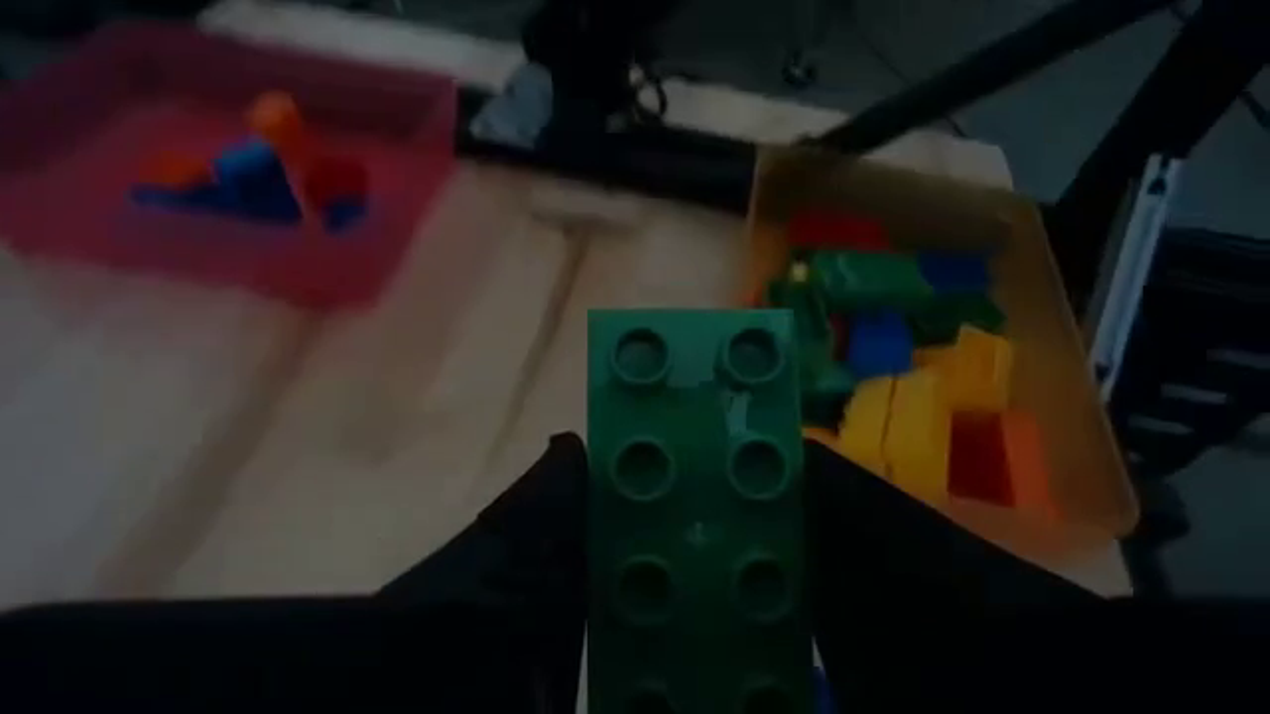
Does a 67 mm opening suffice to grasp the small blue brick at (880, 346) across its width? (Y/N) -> Y
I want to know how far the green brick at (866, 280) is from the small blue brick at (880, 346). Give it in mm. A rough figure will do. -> 46 mm
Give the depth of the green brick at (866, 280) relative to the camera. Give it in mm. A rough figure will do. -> 371 mm
